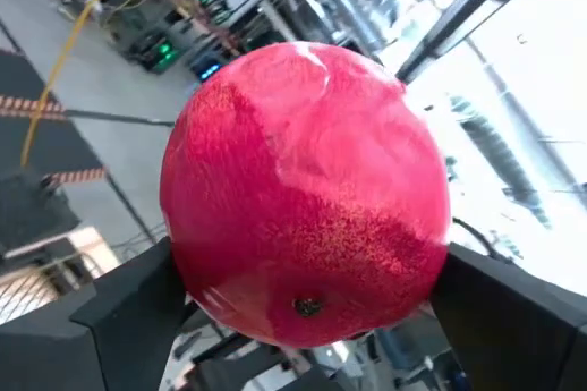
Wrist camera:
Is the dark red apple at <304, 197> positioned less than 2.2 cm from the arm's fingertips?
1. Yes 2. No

2. No

